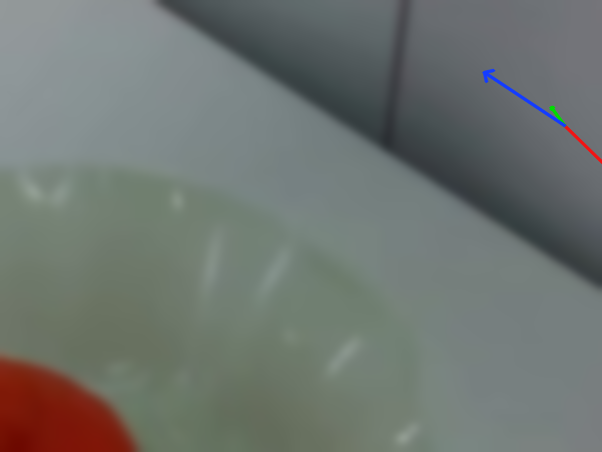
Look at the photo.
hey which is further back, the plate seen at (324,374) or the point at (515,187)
point at (515,187)

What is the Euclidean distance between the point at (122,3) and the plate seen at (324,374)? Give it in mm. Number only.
240

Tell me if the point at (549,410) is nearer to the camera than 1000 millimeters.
yes

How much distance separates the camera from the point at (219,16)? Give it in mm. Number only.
590

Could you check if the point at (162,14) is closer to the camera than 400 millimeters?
no

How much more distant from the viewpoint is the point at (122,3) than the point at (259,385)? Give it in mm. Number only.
184

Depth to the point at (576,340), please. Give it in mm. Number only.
463

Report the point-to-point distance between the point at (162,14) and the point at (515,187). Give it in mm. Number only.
182

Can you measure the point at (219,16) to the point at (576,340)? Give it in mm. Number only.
222

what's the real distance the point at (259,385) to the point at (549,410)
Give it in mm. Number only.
96

